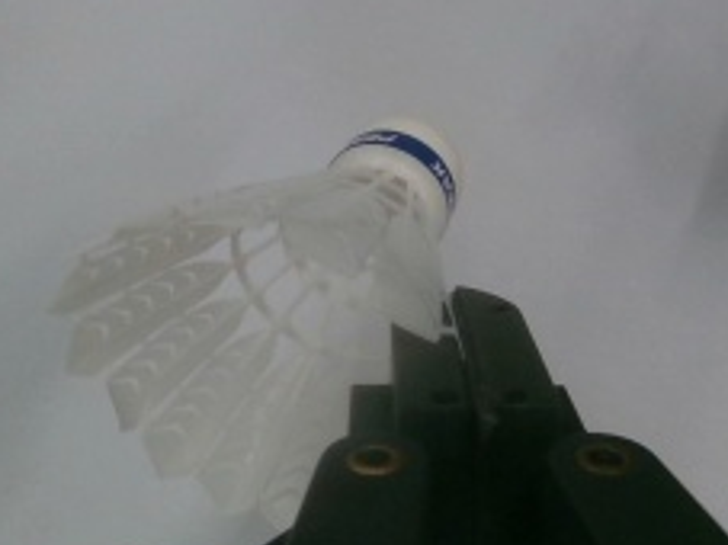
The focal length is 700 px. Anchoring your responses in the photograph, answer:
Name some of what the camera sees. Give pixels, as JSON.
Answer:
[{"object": "shuttlecock", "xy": [264, 306]}]

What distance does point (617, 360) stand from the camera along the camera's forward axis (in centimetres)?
27.3

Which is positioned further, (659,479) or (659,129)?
(659,129)

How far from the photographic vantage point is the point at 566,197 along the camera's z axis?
302 mm

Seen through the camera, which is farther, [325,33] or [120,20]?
[325,33]

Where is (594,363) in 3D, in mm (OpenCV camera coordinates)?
(90, 36, 269)

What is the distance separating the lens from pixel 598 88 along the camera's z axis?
33.8 cm

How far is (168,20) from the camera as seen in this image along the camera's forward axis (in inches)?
11.02

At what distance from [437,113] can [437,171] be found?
0.532 ft

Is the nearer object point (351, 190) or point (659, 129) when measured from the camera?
point (351, 190)

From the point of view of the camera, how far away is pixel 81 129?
0.248 metres

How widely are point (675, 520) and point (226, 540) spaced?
0.553 feet

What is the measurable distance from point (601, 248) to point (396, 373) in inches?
8.98

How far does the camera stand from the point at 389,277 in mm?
113

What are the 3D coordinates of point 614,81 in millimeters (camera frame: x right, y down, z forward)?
(123, -94, 343)

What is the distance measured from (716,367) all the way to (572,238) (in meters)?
0.081

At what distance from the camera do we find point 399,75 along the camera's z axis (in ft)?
0.995

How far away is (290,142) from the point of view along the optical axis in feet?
0.891
